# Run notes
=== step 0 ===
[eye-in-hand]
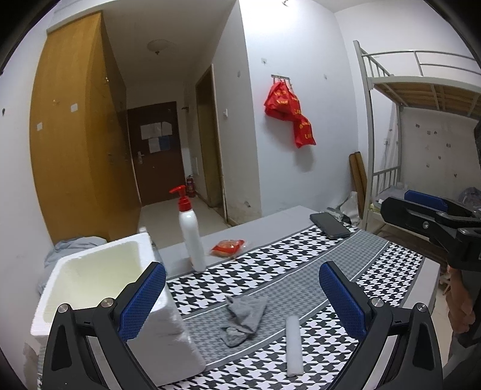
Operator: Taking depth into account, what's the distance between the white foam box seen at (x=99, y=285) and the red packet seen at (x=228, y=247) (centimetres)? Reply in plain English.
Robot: The direct distance between the white foam box seen at (x=99, y=285) and the red packet seen at (x=228, y=247) works out to 31.8 cm.
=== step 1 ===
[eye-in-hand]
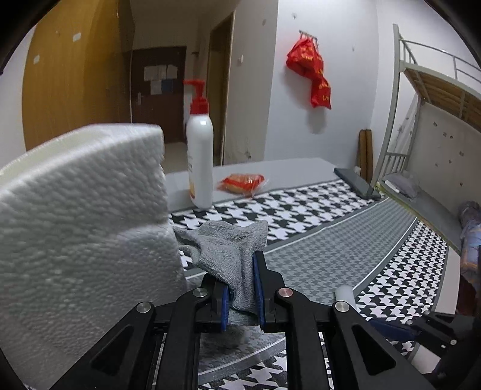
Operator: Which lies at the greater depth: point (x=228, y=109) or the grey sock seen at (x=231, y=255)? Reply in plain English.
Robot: Between point (x=228, y=109) and the grey sock seen at (x=231, y=255), the one lying at greater depth is point (x=228, y=109).
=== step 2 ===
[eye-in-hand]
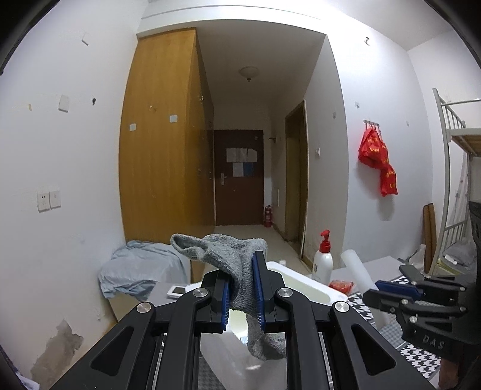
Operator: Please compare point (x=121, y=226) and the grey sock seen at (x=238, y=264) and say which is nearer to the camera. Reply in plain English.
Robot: Comparing point (x=121, y=226) with the grey sock seen at (x=238, y=264), the nearer to the camera is the grey sock seen at (x=238, y=264).
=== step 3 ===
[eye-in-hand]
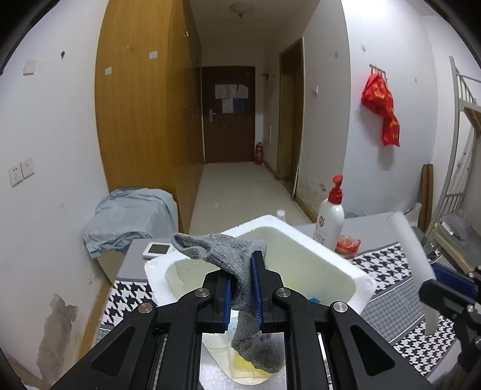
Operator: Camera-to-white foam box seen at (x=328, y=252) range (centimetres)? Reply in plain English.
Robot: The white foam box seen at (x=328, y=252) has a depth from the camera of 18.4 cm.
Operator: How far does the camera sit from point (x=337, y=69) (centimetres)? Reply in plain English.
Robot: From where the picture was taken, point (x=337, y=69) is about 110.2 cm away.
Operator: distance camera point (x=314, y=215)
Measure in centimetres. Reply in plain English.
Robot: Point (x=314, y=215) lies at roughly 178.6 cm from the camera.
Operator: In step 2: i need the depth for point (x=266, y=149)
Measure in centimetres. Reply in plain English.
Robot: Looking through the camera, point (x=266, y=149) is about 389.7 cm away.
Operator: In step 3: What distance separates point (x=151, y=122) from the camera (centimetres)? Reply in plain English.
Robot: Measured from the camera, point (x=151, y=122) is 109.3 cm away.
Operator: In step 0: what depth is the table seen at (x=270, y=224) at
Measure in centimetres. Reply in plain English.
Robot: In camera coordinates, the table seen at (x=270, y=224) has a depth of 61.0 cm.
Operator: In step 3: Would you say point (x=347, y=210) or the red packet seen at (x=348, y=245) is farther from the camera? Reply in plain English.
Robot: Of point (x=347, y=210) and the red packet seen at (x=348, y=245), the one farther from the camera is point (x=347, y=210).
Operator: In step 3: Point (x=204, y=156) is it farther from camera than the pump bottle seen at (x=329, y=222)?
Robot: yep
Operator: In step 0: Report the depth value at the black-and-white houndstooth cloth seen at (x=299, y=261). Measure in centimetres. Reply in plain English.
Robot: The distance from the camera to the black-and-white houndstooth cloth seen at (x=299, y=261) is 40.1 cm.
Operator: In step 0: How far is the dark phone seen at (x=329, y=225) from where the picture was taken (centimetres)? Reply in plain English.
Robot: The depth of the dark phone seen at (x=329, y=225) is 52.6 cm.
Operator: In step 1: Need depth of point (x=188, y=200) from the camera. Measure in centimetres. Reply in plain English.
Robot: Point (x=188, y=200) has a depth from the camera of 32.1 cm.
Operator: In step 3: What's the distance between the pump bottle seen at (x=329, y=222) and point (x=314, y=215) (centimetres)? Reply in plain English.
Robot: A string stretched from the pump bottle seen at (x=329, y=222) to point (x=314, y=215) would measure 159.0 cm.
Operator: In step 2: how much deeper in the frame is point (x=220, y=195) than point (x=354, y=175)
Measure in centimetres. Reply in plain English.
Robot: The range offset of point (x=220, y=195) beyond point (x=354, y=175) is 262.6 cm.
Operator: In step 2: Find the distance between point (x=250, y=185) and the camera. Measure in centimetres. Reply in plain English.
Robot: The z-distance from the camera to point (x=250, y=185) is 395.5 cm.
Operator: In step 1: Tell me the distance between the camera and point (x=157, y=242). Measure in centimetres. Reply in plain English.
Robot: The distance between the lens and point (x=157, y=242) is 8.6 cm.
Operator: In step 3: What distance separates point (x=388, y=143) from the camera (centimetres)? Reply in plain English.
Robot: The distance from the camera to point (x=388, y=143) is 113.6 cm.
